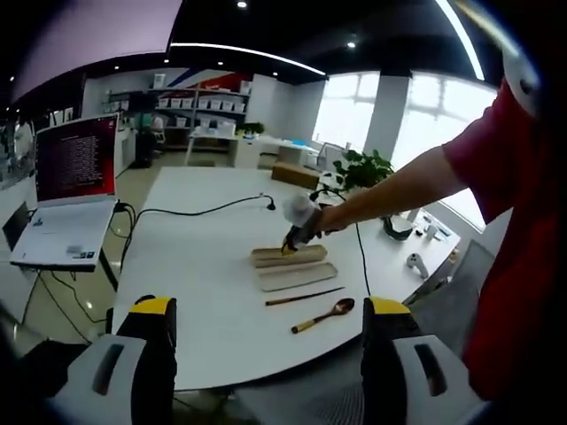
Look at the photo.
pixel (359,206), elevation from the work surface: 23.8 centimeters
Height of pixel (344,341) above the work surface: 0.0 centimeters
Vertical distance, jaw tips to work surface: 25.1 centimeters
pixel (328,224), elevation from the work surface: 16.7 centimeters
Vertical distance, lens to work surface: 35.2 centimeters
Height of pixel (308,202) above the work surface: 20.9 centimeters
